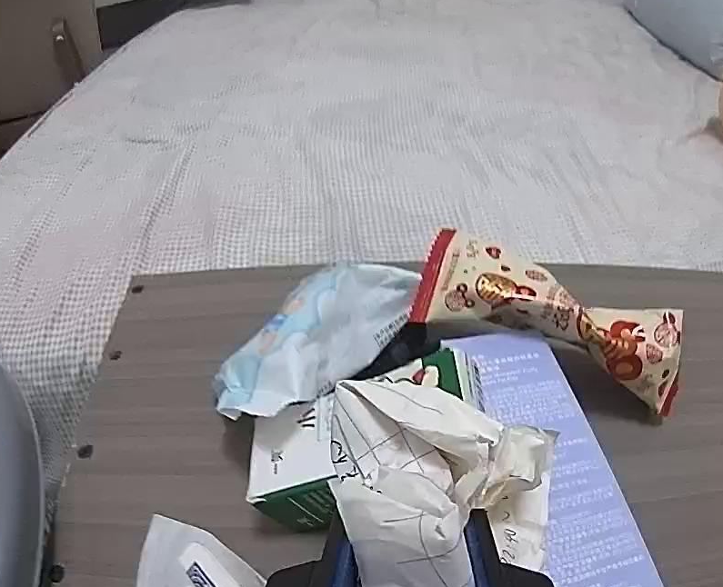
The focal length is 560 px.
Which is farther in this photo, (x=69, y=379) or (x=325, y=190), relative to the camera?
(x=325, y=190)

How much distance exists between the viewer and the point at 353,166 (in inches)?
22.76

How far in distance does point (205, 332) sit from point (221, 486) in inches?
3.45

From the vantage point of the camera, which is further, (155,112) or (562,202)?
(155,112)

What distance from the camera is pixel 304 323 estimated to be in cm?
20.0

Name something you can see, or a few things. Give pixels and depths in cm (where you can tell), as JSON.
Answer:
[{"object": "crumpled white paper ball", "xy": [410, 495], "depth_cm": 10.6}, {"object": "pale blue wrapper", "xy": [310, 332], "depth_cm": 19.9}, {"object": "lavender box", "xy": [563, 469]}, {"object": "red patterned snack bag", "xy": [556, 323], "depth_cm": 21.1}]

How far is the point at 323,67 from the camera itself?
831 millimetres

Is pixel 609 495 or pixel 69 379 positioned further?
pixel 69 379

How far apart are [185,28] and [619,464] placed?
3.953ft

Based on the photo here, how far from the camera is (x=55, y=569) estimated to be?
17.7 centimetres

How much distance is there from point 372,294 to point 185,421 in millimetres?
97

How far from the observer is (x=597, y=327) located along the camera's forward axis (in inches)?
8.20

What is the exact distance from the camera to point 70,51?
1008mm

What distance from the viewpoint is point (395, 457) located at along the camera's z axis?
0.393 ft

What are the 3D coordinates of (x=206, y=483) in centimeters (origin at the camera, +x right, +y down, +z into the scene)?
(-6.3, 7.4, 20.7)

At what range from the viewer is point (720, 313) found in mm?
276

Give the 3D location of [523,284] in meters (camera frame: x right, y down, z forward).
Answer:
(0.063, -0.004, 0.214)

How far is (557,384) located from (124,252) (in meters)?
0.410
